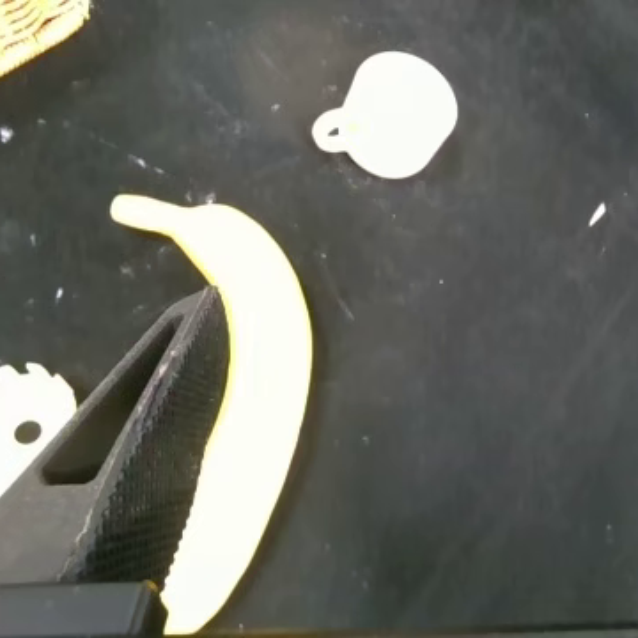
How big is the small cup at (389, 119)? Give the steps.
Physical size: about 6.3 cm
Edge pixels: (355, 162), (431, 68)
Size in the image = sqrt((431 - 355)^2 + (162 - 68)^2) = 121 px
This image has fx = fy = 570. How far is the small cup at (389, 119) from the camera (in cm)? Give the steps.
Depth = focal length * physical size / size in the image = 570 * 6.3 / 121 = 29.7 cm
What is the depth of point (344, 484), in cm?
25.4
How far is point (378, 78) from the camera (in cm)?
28.6
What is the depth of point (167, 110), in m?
0.283
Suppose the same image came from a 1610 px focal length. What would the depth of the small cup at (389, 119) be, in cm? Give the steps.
Depth = focal length * physical size / size in the image = 1610 * 6.3 / 121 = 83.8 cm
